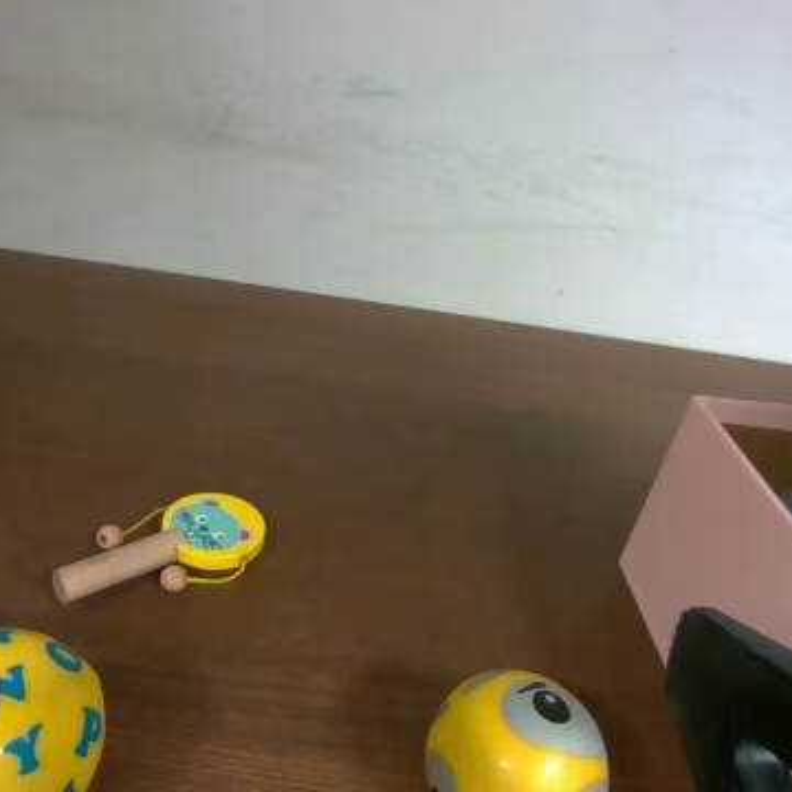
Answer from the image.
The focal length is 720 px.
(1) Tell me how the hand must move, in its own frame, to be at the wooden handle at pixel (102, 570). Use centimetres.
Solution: left: 10.0, down: 12.8, forward: 17.0
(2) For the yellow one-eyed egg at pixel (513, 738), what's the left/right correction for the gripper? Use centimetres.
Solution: right: 5.4
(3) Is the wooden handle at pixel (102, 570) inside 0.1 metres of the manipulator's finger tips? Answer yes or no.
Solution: no
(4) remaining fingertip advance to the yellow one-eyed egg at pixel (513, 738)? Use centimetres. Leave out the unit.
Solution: 7.8
